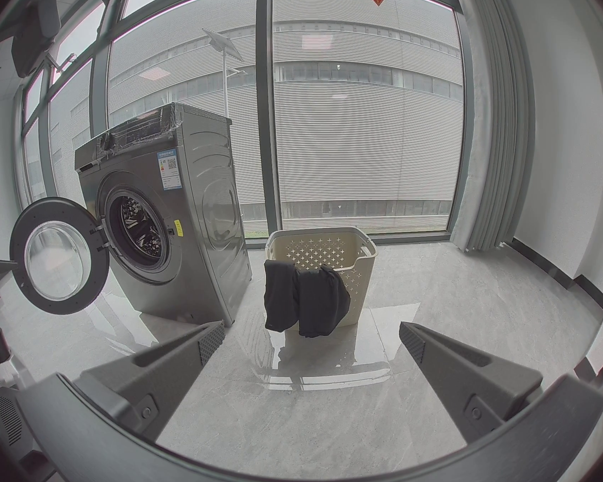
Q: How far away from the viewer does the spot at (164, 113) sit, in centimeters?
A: ~35.7 cm
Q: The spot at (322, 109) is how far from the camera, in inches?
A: ~38.9 in
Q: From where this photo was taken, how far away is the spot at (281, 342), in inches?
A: ~27.1 in
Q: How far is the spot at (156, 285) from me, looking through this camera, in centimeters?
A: ~64.2 cm
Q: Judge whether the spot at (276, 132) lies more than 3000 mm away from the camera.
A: No
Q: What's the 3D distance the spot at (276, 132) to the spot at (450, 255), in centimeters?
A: ~149.1 cm
